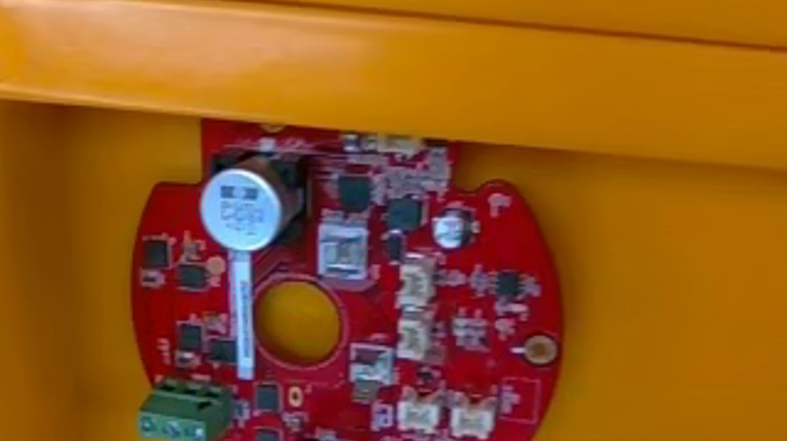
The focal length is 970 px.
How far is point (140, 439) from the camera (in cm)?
22.1
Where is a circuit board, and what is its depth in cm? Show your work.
Location: (447, 329)
Opposite edges: (133, 308), (559, 354)
Apparent size = √((559 - 133)² + (354 - 308)²) = 428 px
Real size ≈ 9.1 cm
Distance = focal length · real size / apparent size = 970 · 9.1 / 428 = 20.6 cm
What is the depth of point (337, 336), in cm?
20.4
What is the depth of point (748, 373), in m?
0.207
